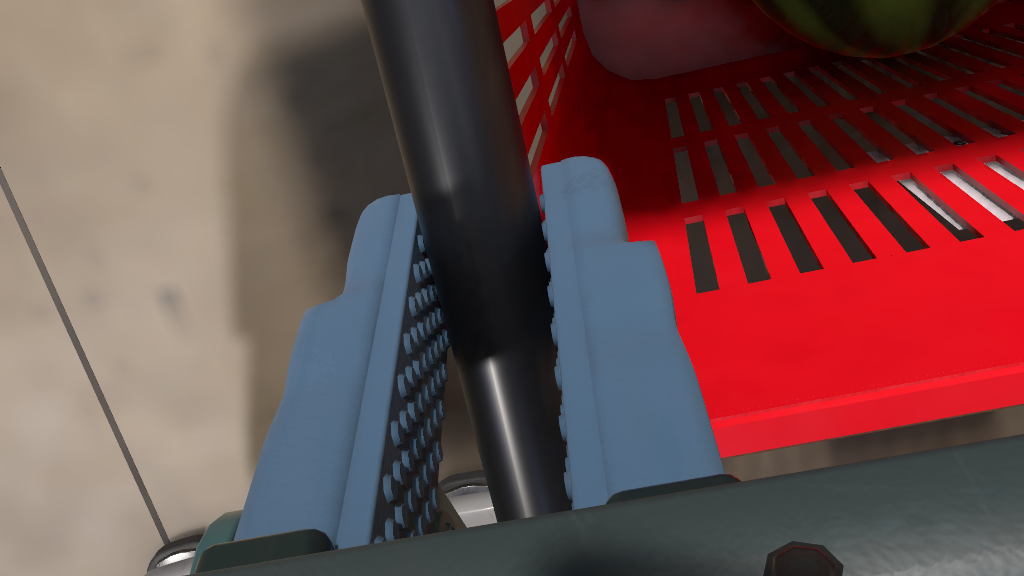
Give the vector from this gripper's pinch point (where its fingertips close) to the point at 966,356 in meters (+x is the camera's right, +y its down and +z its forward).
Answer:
(0.138, 0.030, 0.123)

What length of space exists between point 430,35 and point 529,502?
7.0cm

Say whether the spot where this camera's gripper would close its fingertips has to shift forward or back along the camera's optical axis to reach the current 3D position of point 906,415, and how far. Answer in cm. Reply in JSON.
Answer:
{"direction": "forward", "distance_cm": 11.8}

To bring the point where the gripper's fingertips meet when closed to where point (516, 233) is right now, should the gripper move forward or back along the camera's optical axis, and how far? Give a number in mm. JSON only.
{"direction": "back", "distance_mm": 22}

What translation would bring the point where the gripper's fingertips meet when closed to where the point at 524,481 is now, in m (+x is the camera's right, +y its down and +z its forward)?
(0.005, 0.039, -0.012)

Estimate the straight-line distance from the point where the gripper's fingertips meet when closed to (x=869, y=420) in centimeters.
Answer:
16.8

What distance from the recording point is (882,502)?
0.061 meters

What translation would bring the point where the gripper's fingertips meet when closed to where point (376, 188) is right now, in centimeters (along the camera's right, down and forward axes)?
(-10.3, -6.8, 57.4)

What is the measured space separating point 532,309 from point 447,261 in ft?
0.046

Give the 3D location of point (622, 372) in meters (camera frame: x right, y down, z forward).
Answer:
(0.012, 0.009, 0.097)

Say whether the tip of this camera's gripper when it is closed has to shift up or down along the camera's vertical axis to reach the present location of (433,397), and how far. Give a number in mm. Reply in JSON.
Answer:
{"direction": "down", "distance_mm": 24}

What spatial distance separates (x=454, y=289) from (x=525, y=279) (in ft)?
0.034

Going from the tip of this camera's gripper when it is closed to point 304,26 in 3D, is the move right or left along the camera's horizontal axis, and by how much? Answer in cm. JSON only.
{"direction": "left", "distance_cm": 15.1}

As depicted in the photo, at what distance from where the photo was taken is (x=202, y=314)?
76.5 centimetres

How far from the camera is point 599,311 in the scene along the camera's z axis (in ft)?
0.353

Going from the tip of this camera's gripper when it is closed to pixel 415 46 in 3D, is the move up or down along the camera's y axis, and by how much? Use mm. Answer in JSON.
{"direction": "up", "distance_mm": 22}

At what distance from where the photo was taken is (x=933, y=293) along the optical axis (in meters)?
0.313

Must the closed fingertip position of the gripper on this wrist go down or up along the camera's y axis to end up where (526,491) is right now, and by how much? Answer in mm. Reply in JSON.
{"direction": "down", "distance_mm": 40}

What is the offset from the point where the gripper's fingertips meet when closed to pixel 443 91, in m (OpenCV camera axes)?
(-0.006, -0.016, -0.030)

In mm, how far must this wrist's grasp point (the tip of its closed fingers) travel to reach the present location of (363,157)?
585
